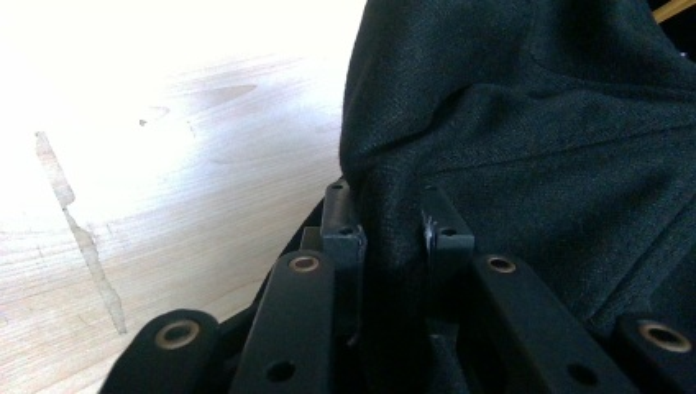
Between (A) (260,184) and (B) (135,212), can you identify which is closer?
(B) (135,212)

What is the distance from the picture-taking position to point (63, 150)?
248 mm

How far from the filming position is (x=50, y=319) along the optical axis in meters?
0.229

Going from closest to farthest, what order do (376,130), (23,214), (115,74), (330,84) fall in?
(376,130) → (23,214) → (115,74) → (330,84)

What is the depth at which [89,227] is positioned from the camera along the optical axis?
0.806 ft

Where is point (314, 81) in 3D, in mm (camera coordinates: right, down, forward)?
(-31, -106, 326)

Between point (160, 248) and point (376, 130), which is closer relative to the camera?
point (376, 130)

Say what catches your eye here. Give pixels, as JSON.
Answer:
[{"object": "dark cloth", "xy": [526, 148]}]

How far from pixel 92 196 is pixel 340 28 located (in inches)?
10.12

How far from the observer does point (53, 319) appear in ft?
0.754

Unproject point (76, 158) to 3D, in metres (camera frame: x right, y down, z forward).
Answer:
(-0.193, -0.028, 0.250)

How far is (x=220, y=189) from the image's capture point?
0.280 meters

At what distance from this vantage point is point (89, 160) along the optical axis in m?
0.253

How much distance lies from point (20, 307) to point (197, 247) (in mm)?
109

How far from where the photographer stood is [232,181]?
28.5 cm

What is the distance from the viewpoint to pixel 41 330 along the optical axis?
0.745 ft

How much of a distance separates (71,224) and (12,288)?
49 mm

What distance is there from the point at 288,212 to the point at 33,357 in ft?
0.614
